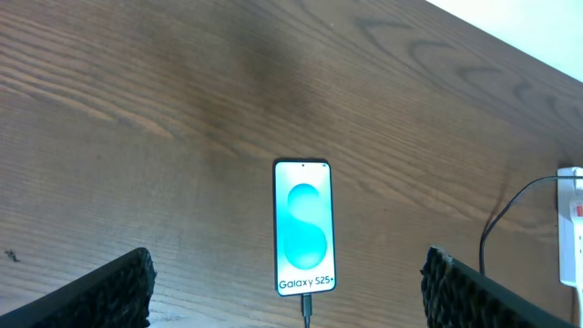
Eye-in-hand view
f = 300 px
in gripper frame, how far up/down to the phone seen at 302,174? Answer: 0.101m down
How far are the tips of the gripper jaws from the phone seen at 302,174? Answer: 0.273m
